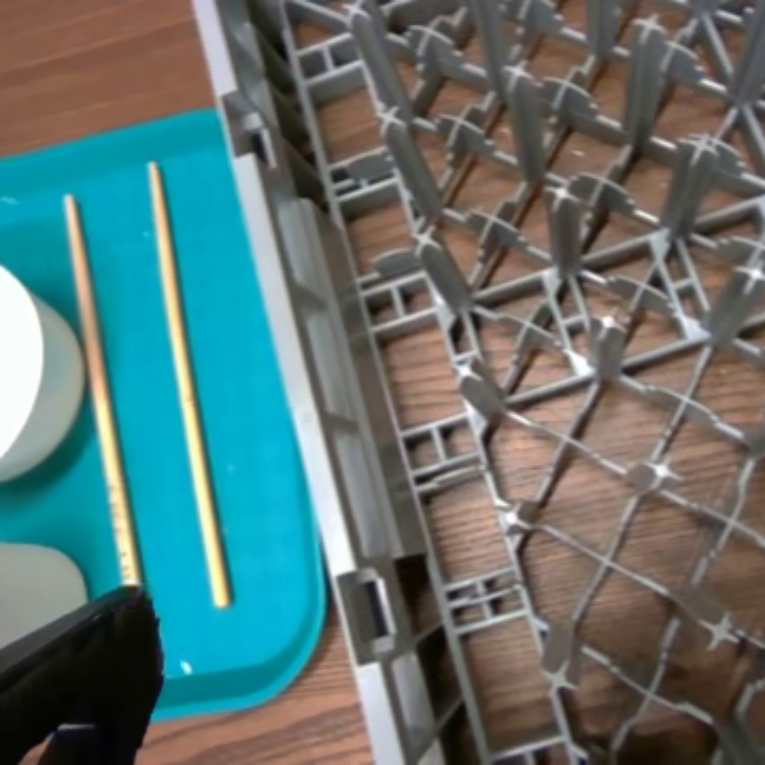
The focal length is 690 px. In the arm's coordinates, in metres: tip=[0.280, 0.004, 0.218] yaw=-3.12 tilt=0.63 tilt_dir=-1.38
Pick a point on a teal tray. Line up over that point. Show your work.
Teal tray: pixel (264, 617)
Going straight down, the gripper lands at: (546, 548)
Offset right in the picture ≈ -0.134 m
Offset up in the picture ≈ -0.034 m
Picture right, in the arm's axes = (cos(yaw), sin(yaw)) = (cos(-3.12), sin(-3.12)) = (-1.000, -0.022)
Picture up, in the arm's axes = (-sin(yaw), cos(yaw)) = (0.022, -1.000)
Move = offset right × picture right + offset up × picture up = -0.134 × (-1.000, -0.022) + (-0.034) × (0.022, -1.000) = (0.133, 0.037) m
New position = tip + move = (0.280, 0.004) + (0.133, 0.037) = (0.413, 0.041) m
Distance to move = √(0.133² + 0.037²) = 0.138 m
Lined up before the move (within 0.02 m)? 0.138 ≥ 0.02, so no
